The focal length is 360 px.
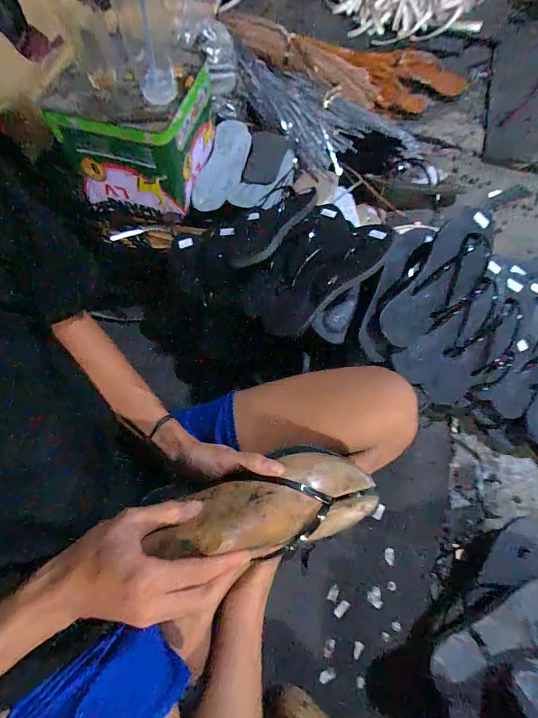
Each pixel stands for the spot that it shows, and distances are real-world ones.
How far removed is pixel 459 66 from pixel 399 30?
22.3cm

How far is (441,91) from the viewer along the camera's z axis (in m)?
1.046

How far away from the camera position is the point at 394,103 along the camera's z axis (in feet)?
3.356

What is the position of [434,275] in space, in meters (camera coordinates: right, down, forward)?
(0.240, -0.119, 0.534)

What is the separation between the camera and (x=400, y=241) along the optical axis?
55.0cm

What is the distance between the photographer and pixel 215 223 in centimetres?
73.5

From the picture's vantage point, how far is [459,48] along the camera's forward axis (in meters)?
1.062

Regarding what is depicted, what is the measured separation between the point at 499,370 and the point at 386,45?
1.124 metres

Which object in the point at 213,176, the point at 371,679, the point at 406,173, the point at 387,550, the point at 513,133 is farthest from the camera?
the point at 513,133

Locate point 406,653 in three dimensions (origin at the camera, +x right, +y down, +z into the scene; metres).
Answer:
(0.188, 0.405, 0.476)

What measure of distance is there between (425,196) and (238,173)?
17.75 inches

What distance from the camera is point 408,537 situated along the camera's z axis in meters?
0.557

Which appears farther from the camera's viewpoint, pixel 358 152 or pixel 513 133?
pixel 513 133

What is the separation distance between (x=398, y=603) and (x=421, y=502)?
0.502 feet

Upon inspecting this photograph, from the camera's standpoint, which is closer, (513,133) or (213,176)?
(213,176)

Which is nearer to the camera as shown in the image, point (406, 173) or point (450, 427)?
point (450, 427)

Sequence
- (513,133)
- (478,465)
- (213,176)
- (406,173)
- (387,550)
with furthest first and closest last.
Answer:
1. (513,133)
2. (406,173)
3. (213,176)
4. (478,465)
5. (387,550)

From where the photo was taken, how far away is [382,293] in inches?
21.48

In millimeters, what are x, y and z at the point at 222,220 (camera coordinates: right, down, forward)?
(-94, -271, 730)

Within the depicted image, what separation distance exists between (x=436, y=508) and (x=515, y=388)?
24.7 centimetres

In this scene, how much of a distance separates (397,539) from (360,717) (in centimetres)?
22.5

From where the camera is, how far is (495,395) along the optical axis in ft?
2.055

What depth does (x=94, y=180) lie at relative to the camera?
2.460ft
